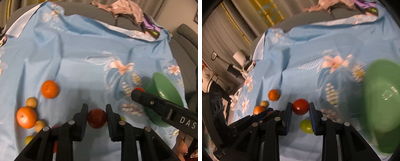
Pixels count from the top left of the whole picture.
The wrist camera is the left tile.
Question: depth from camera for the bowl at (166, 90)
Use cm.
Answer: Maybe 26.8cm.

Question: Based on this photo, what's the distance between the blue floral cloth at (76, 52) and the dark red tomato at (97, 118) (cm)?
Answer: ~26.4cm

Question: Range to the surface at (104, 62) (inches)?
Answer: Roughly 10.8in.

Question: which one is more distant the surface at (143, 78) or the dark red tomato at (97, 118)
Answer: The surface at (143, 78) is further.

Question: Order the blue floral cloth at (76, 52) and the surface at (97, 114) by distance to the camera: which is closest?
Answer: It's the surface at (97, 114).

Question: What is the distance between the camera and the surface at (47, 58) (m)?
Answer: It's 0.209m away.

